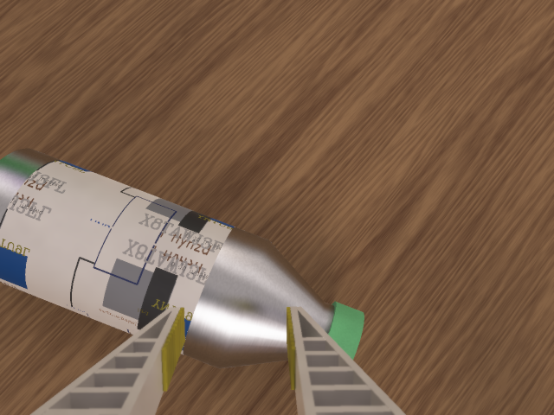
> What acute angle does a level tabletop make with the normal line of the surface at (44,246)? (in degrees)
Roughly 69 degrees
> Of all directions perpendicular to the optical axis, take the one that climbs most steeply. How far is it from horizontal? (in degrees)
Roughly 17 degrees
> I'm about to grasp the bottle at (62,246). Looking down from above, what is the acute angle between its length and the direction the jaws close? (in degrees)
Roughly 21 degrees
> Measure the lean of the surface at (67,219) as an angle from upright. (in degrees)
Roughly 85 degrees
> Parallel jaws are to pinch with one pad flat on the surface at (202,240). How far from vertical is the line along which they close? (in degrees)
Roughly 29 degrees
